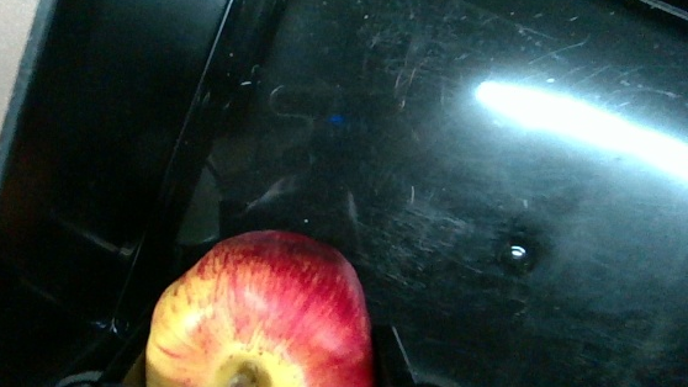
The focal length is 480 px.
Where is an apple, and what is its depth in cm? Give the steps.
Pixel: (259, 354)
Edges: (146, 354), (372, 354)
Span in the image = 372 - 146 = 226 px
Physical span ~ 6.1 cm
Distance = focal length * physical span / span in the image = 480 * 6.1 / 226 = 13.0 cm
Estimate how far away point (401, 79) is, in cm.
18.9
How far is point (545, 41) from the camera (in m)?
0.182
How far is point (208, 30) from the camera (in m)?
0.182
